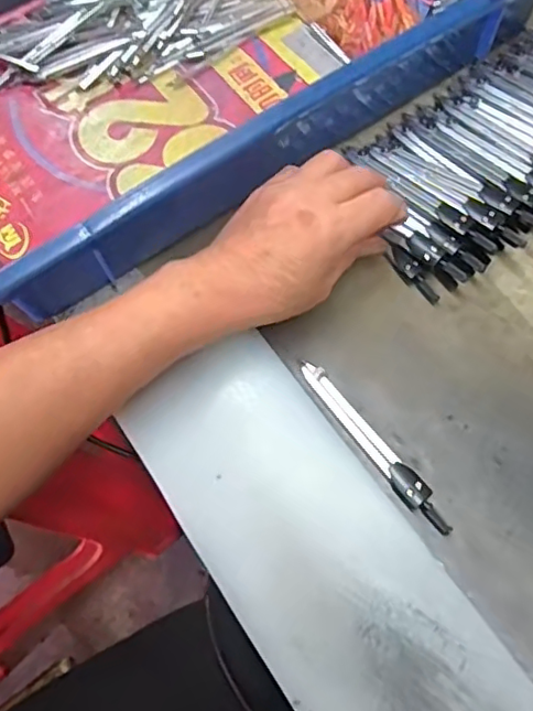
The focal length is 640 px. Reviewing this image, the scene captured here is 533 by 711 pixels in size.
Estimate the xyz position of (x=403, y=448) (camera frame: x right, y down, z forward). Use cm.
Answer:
(7.4, 4.8, 34.9)

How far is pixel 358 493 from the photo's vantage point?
0.338 m

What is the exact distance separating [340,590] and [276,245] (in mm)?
171

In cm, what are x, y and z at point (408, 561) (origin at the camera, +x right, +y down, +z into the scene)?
(6.9, 9.9, 32.4)

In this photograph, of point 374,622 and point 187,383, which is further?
point 187,383

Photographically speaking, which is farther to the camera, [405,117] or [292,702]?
[405,117]

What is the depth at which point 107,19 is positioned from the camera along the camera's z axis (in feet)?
1.477

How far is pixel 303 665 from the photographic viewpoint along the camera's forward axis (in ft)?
1.020

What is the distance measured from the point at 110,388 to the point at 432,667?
19.6 centimetres

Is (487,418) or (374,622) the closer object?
(374,622)

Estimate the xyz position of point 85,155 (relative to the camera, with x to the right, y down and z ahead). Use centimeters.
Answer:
(-12.2, -13.5, 41.9)

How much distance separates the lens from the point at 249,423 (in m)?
0.351

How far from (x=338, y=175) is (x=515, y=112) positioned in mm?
149

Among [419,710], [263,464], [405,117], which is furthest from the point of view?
[405,117]

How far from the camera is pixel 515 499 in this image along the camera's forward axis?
338 mm

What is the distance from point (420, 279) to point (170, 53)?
9.70 inches

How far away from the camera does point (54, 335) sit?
12.18 inches

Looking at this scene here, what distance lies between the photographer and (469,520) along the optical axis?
1.097ft

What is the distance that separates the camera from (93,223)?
12.79 inches

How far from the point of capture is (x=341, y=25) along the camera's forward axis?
0.429 meters

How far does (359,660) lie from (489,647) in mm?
60

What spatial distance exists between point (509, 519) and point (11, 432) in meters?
0.245

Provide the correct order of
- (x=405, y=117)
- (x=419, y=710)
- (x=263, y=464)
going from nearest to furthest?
(x=419, y=710), (x=263, y=464), (x=405, y=117)
